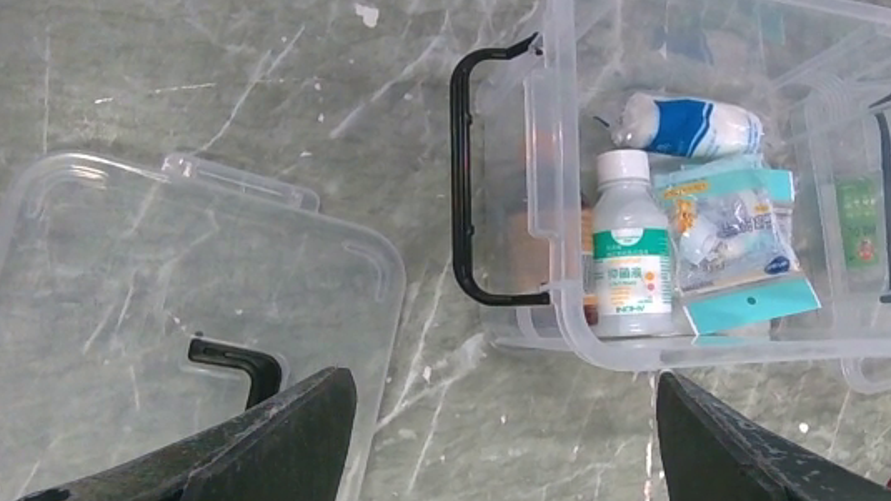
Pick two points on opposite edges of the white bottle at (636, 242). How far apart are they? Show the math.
Actual size ≈ 3.9 cm
Edges: (593, 244), (668, 242)
Size in the image = sqrt((668 - 593)^2 + (244 - 242)^2) = 75 px
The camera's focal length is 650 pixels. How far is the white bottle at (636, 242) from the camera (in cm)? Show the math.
Depth = focal length * actual size / size in the image = 650 * 3.9 / 75 = 33.8 cm
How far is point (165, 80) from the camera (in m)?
0.302
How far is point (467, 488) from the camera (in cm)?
34.4
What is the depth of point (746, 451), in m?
0.097
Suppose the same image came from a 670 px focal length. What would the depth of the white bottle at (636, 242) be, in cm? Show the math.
Depth = focal length * actual size / size in the image = 670 * 3.9 / 75 = 34.8 cm
